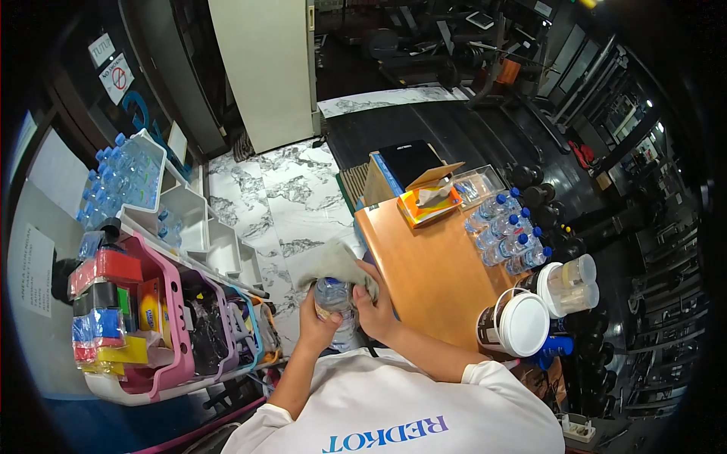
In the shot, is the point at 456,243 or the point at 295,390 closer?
the point at 295,390

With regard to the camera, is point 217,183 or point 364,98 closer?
point 217,183

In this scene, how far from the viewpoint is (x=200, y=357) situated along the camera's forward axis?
0.552 m

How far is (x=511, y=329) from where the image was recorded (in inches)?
19.89

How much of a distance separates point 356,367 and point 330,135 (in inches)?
72.75

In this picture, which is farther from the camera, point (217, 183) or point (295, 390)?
point (217, 183)

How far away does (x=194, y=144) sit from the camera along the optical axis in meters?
1.428

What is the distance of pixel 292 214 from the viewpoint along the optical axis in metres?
1.629

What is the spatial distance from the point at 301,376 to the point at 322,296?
16.8 centimetres

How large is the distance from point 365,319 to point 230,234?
1014 mm

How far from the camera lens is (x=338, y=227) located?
1.615m

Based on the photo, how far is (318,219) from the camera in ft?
5.302

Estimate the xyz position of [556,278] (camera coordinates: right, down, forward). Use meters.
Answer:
(0.606, 0.124, 0.522)

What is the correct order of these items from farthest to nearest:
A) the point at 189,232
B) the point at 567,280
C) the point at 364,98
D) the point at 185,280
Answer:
the point at 364,98 > the point at 189,232 > the point at 185,280 > the point at 567,280

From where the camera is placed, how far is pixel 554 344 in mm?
511

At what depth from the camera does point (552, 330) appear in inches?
21.77

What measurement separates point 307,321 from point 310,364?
0.081 m

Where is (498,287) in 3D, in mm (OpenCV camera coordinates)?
(516, 185, 753)

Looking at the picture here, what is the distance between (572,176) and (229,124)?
13.902ft

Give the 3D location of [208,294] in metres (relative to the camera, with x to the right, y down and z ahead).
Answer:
(-0.522, 0.193, 0.654)

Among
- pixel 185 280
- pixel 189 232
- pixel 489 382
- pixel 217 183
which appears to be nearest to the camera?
pixel 489 382

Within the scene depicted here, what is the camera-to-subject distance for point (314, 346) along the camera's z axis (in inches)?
13.62

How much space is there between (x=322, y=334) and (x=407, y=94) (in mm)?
2668
